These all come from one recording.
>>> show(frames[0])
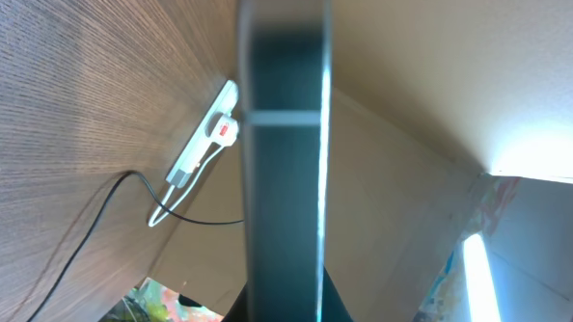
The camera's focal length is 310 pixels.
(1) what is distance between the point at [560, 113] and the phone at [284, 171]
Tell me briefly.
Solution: About 60.5 cm, straight-line.
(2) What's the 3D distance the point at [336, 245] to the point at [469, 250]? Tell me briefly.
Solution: About 199.2 cm apart.
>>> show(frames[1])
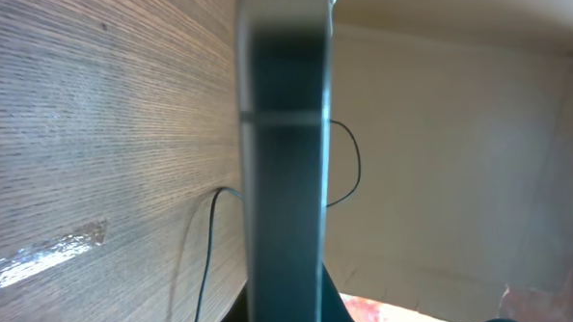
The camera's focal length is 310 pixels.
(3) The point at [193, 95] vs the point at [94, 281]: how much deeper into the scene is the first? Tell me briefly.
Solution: 6.7 cm.
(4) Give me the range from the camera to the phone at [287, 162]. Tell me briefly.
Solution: Looks like 5.0 cm.
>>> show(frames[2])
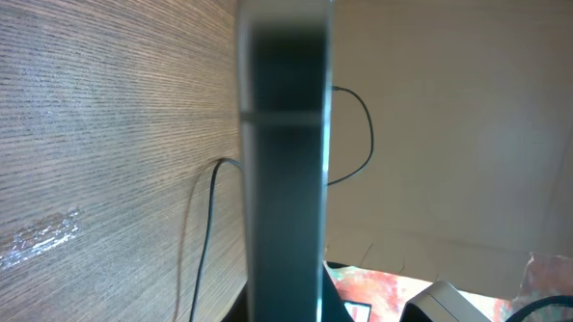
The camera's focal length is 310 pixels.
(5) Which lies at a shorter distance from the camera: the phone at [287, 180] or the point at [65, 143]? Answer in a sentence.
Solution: That's the phone at [287, 180].
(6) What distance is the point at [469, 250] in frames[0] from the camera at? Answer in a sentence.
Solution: It's about 239.0 cm away.
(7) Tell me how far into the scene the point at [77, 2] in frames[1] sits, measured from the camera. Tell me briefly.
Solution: Somewhere near 14.4 cm.
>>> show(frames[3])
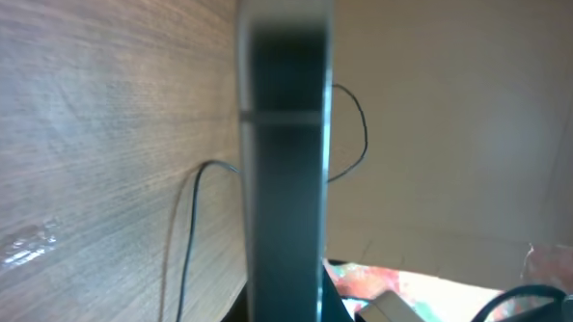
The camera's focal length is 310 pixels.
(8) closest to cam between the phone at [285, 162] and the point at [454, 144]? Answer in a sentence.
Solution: The phone at [285, 162] is in front.
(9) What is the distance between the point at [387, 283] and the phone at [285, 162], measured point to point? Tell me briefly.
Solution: Around 249.8 cm.
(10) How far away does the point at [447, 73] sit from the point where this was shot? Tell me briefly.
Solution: 74.9 cm, roughly.
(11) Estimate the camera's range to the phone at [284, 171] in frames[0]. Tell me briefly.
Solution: 5.1 cm.
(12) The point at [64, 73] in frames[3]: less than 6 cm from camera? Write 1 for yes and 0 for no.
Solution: 0
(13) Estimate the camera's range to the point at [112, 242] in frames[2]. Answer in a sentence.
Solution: The point at [112, 242] in frames[2] sits about 19.6 cm away.
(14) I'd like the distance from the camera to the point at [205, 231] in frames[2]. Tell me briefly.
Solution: 32.9 cm.
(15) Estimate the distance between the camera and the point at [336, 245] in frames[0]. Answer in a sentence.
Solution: The depth is 92.6 cm.
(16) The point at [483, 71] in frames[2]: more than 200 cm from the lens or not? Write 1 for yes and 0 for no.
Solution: 0
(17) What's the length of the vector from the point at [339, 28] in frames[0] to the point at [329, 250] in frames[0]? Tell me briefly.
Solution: 61.2 cm
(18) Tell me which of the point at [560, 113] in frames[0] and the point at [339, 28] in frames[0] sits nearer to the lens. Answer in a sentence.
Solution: The point at [560, 113] in frames[0] is the nearer one.
